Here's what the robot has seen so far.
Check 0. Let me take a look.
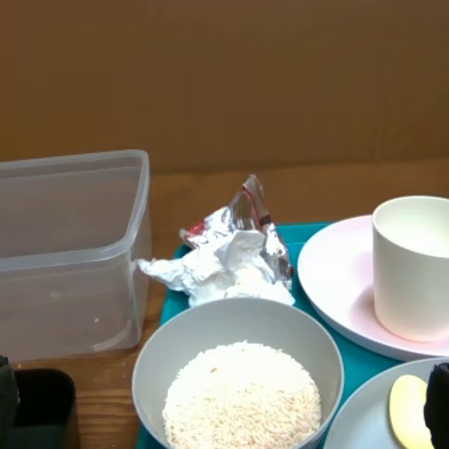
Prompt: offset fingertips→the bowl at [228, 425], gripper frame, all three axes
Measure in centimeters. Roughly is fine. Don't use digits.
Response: zero centimetres right, then fifteen centimetres down, then eleven centimetres forward

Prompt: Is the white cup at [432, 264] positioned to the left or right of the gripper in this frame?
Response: right

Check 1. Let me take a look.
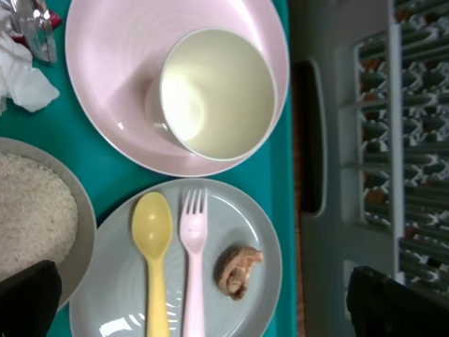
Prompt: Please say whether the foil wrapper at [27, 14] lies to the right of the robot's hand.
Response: nope

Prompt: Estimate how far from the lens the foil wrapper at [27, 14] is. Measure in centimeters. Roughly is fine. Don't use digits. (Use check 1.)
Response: eighteen centimetres

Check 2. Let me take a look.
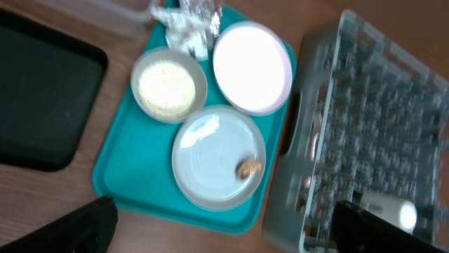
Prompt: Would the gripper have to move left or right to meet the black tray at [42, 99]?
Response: left

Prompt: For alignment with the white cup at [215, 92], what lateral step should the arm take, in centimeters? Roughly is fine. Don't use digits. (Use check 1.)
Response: one centimetre right

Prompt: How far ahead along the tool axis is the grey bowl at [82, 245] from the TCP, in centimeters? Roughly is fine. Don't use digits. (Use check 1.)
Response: ten centimetres

